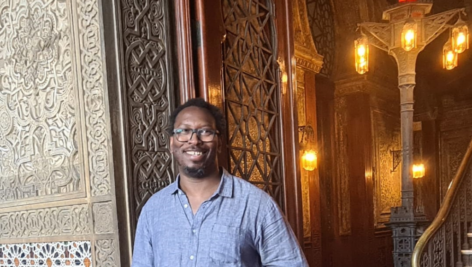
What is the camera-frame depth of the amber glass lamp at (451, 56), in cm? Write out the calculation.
Edges: (450, 38), (450, 69)
Actual size parallel to the image plane ≈ 38.8 cm
Apparent size = 69 − 38 = 31 px
Focal length ≈ 440 px
Distance = focal length × actual size ÷ apparent size = 440 × 38.8 ÷ 31 = 550.7 cm
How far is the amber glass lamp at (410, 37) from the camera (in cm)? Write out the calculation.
Edges: (409, 20), (408, 51)
Actual size parallel to the image plane ≈ 36.0 cm
Apparent size = √((409 − 408)² + (51 − 20)²) = 31 px
Distance = focal length × actual size ÷ apparent size = 440 × 36.0 ÷ 31 = 511.0 cm
